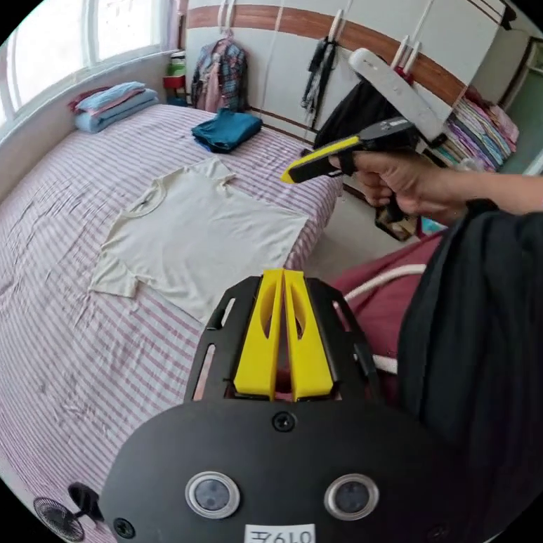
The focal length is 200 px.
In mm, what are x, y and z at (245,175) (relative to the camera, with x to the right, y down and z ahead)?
(-127, -458, 882)

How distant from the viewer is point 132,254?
2.049ft

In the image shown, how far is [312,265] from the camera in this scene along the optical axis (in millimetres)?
1498

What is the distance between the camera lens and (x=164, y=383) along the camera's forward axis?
48.4 cm

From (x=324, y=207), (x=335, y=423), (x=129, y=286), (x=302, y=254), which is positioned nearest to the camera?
(x=335, y=423)

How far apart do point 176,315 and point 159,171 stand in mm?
732

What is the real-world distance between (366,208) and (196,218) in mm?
1849

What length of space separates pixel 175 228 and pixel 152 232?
0.312 feet

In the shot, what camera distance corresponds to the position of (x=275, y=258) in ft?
2.31

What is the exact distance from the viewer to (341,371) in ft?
0.21

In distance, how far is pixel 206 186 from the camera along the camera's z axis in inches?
32.10

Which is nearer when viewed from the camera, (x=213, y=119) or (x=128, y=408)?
(x=128, y=408)

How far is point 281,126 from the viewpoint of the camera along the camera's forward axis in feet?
5.37

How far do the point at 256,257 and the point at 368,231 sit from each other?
153.4 cm

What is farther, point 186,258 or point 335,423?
point 186,258

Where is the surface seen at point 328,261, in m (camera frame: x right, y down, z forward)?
(0.458, -0.079, 1.549)

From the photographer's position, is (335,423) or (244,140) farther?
(244,140)

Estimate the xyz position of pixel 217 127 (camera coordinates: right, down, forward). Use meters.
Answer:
(-0.319, -0.829, 0.940)

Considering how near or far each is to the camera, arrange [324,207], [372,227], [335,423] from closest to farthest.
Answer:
[335,423] → [324,207] → [372,227]

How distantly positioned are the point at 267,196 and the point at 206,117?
2.974 feet

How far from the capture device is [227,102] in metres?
1.39

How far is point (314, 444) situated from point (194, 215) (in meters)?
0.82

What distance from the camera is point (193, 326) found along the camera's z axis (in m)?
0.58
